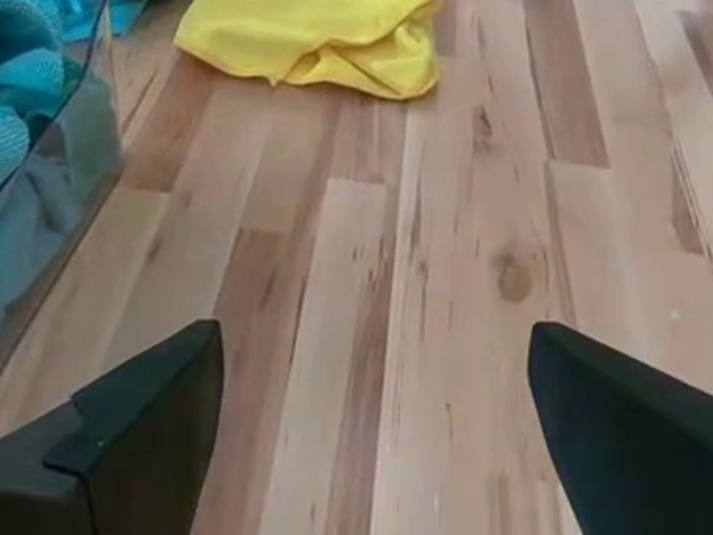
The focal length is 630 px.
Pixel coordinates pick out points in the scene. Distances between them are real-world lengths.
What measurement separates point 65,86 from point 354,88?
206 millimetres

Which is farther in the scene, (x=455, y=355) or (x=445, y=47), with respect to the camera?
(x=445, y=47)

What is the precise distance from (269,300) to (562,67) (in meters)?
0.30

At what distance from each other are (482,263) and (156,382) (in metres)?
0.28

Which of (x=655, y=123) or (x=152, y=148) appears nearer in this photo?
(x=152, y=148)

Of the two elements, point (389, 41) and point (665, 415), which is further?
point (389, 41)

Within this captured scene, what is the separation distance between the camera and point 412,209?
1.209 feet

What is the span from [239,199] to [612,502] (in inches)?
11.96

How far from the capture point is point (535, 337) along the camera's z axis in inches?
4.23

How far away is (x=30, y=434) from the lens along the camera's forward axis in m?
0.07

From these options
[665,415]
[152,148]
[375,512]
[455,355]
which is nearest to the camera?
[665,415]

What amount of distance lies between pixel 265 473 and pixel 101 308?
11.8 centimetres

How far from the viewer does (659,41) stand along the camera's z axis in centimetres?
50.2

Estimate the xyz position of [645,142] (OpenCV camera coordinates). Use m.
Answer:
(0.192, -0.083, 0.424)

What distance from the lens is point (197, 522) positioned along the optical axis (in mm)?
253

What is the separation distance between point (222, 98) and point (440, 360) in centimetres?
23.2

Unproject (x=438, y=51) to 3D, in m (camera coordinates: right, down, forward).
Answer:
(0.061, -0.162, 0.470)

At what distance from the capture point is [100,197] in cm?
35.3

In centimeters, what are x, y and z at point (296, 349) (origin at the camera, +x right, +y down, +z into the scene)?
(-3.0, 3.9, 30.6)

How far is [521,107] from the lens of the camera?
43.6cm

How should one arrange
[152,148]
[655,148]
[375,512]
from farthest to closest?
[655,148], [152,148], [375,512]

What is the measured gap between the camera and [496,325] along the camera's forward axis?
0.32 meters

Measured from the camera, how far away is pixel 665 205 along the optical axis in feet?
1.27
